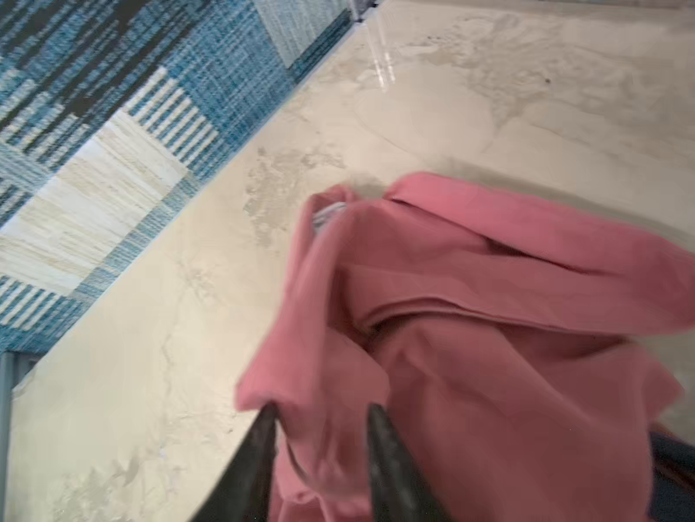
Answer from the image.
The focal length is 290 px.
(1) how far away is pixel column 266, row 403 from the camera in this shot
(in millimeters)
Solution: roughly 90 mm
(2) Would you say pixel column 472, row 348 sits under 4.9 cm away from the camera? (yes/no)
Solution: no
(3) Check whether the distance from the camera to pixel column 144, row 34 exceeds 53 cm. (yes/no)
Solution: no
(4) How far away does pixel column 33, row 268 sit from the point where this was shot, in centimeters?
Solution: roughly 35.6 cm
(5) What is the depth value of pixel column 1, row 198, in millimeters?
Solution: roughly 302 mm
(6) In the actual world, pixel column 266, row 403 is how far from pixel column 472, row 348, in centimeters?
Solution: roughly 8.1 cm
